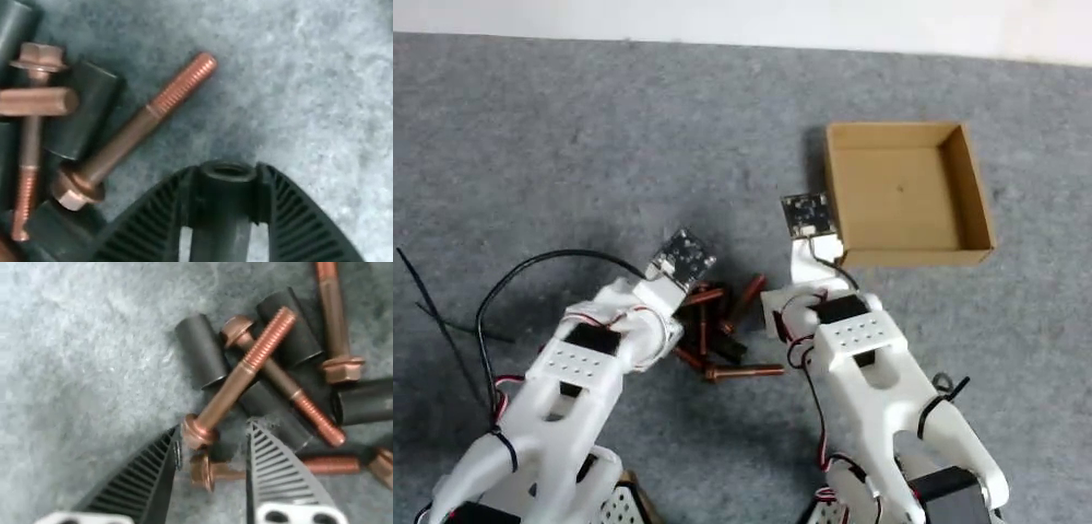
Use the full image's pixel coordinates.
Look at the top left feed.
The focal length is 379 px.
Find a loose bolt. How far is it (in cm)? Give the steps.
Location: (136, 125)
Opposite edges: (59, 202), (192, 92)
Apparent size = √((192 - 59)² + (202 - 92)²) = 173 px
Real size ≈ 5.9 cm
Depth = focal length · real size / apparent size = 379 · 5.9 / 173 = 12.9 cm
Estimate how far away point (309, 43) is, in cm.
13.8
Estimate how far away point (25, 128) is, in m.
0.136
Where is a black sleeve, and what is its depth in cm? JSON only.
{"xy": [220, 227], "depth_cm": 11.2}
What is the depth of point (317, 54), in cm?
13.7
